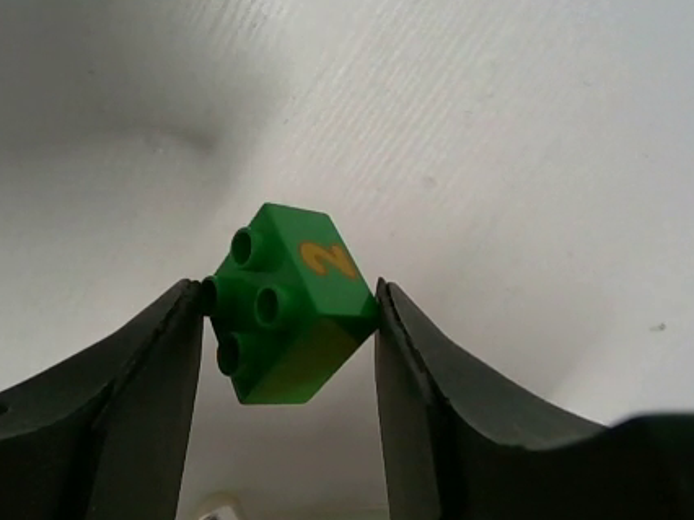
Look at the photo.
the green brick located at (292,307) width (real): 3.8 centimeters
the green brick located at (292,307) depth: 12.9 centimeters
